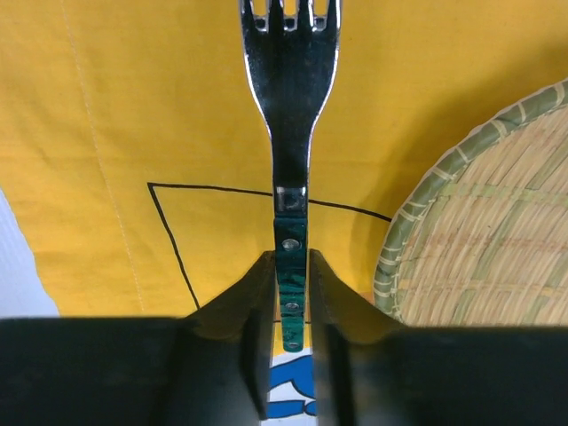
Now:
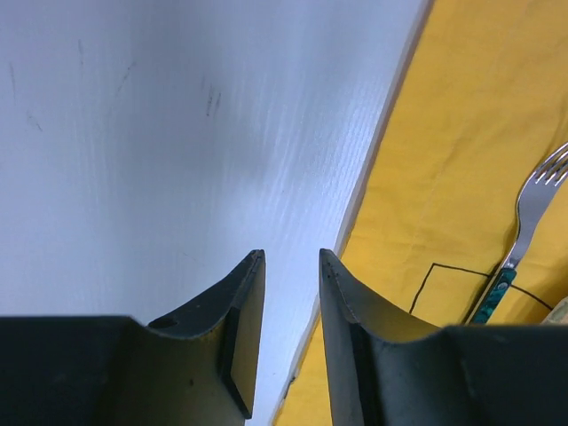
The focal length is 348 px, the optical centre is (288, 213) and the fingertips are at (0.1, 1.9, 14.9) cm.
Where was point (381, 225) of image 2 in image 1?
[16, 133]
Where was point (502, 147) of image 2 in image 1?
out of view
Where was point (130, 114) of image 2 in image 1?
out of view
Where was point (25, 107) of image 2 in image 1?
out of view
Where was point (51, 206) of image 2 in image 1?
out of view
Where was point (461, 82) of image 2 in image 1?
out of view
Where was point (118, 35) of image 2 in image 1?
out of view
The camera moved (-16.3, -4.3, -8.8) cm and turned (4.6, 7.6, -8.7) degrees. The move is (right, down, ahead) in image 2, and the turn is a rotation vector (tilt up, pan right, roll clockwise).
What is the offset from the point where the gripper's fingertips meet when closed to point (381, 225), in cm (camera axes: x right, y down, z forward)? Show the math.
Same point in image 1: (16, 133)
Lens distortion: small
Corrected for the turn = (16, 133) rotated by (-4.6, -7.6, 8.7) degrees = (-45, 106)
Shift in x = -45 - 381 = -426 px
Pixels from centre = -45 - 288 = -333 px
Depth = (focal length × move right - pixels from centre × move ahead) / shift = (348 × (-16.3) - (-333) × (-8.8)) / (-426) = (-5672.4 - 2930.4) / (-426) = -8602.8 / (-426) = 20.2 cm
Right of the camera = (x - centre x) × depth / focal length = (381 - 288) × 20.2 / 348 = 5.4 cm
Down from the camera = (y - centre y) × depth / focal length = (225 - 213) × 20.2 / 348 = 0.7 cm
Offset = (right, down, depth) - fingertips = (5.4, 0.7, 20.2) - (0.1, 1.9, 14.9) = (5.3, -1.2, 5.3) cm
Between the fingers? no
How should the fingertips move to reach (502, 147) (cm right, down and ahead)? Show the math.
Same point in image 1: out of view, so can't triangulate
Depth ≈ 18.8 cm
Right of the camera = (x - centre x) × depth / focal length = (502 - 288) × 18.8 / 348 = 11.6 cm
Down from the camera = (y - centre y) × depth / focal length = (147 - 213) × 18.8 / 348 = -3.6 cm
Offset = (right, down, depth) - fingertips = (11.6, -3.6, 18.8) - (0.1, 1.9, 14.9) = (11.5, -5.5, 3.9) cm
Between the fingers? no
